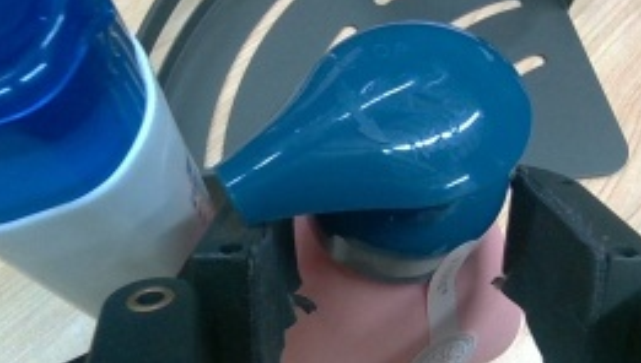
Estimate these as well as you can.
Question: So how far away from us is pixel x=620, y=280 in this picture?
Answer: 73 mm.

Question: What is the distance between the camera and pixel x=214, y=118?
Answer: 255 mm.

Question: Distance between pixel x=386, y=160 and pixel x=566, y=283 please
Answer: 35 mm.

Question: Say the depth of pixel x=386, y=160.
Answer: 79 mm.

Question: how far away is pixel x=175, y=226 from the camera in this shot
Answer: 80 mm.

Question: I want to know how far pixel x=318, y=199 is from the camera.
Answer: 83 mm.

Question: In the actual world, pixel x=175, y=226 is how far from pixel x=214, y=118?
Answer: 181 mm.

